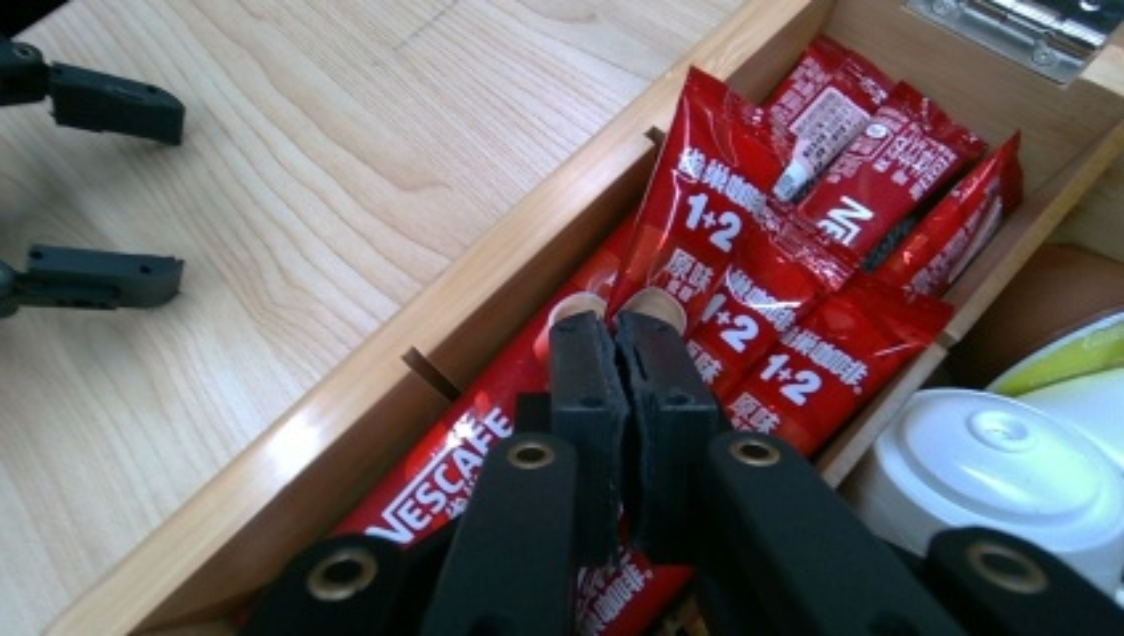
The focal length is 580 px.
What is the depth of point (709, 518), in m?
0.07
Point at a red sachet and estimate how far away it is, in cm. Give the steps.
Position in the image: (910, 152)
Opposite edges: (851, 145), (919, 200)
Size in the image = √((919 - 851)² + (200 - 145)²) = 87 px
True size ≈ 2.1 cm
Depth = focal length · true size / size in the image = 580 · 2.1 / 87 = 14.0 cm
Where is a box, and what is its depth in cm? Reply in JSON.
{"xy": [295, 483], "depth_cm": 10.6}
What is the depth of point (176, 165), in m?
0.23
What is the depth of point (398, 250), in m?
0.21
